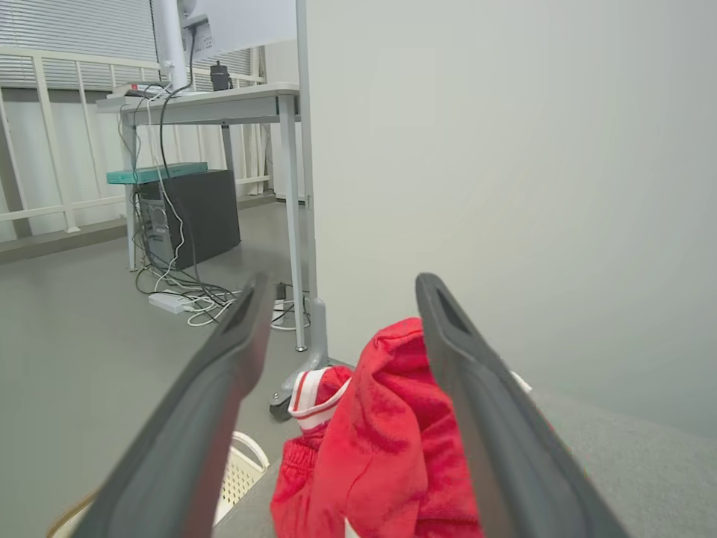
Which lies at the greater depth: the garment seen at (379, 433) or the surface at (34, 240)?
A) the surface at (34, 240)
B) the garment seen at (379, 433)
A
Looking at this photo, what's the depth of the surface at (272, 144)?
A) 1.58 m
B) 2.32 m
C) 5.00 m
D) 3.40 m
D
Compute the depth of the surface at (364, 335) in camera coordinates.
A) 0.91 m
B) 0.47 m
A
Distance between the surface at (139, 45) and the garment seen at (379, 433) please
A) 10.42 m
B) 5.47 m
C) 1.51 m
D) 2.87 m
D
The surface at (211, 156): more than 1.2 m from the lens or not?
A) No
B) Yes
B
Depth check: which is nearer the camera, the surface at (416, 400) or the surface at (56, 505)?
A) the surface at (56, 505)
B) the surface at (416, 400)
B
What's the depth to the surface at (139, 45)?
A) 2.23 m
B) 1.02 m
A
